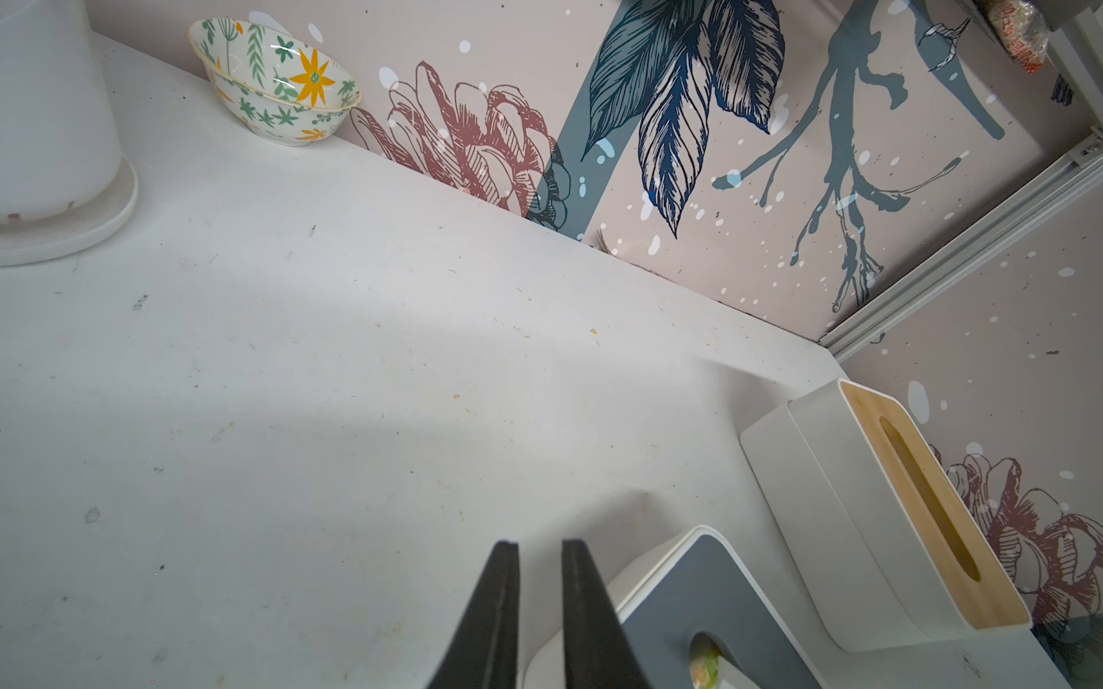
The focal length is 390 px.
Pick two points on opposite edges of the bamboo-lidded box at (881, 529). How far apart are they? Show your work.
True size ≈ 15.0 cm
Opposite edges: (802, 577), (952, 487)
Size in the image = √((952 − 802)² + (577 − 487)²) = 175 px
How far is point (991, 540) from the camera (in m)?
0.539
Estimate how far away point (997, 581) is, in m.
0.288
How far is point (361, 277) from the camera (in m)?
0.298
